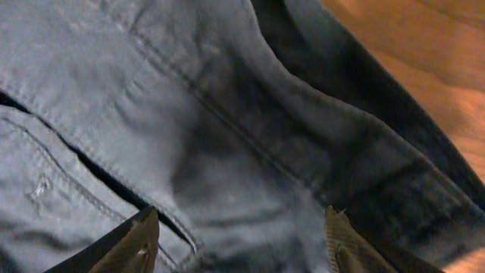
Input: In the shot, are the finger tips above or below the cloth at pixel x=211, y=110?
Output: below
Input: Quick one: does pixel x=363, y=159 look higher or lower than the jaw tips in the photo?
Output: higher
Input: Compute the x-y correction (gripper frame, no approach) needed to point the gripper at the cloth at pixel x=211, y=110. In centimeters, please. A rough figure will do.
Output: left 2, up 3
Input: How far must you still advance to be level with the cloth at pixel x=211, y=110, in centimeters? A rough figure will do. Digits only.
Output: 5
